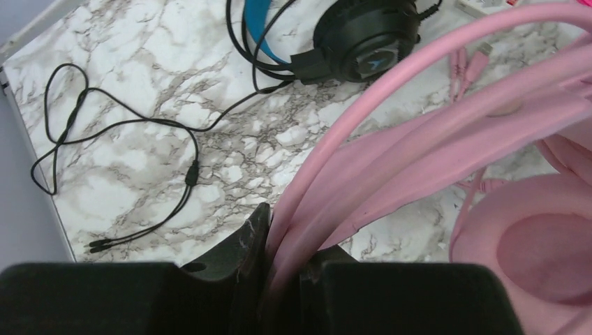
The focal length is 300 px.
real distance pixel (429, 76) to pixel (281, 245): 316 mm
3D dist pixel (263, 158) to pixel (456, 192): 230 mm
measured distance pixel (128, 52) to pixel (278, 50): 228 mm
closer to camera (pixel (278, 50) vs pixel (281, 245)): pixel (281, 245)
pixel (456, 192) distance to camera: 333 mm
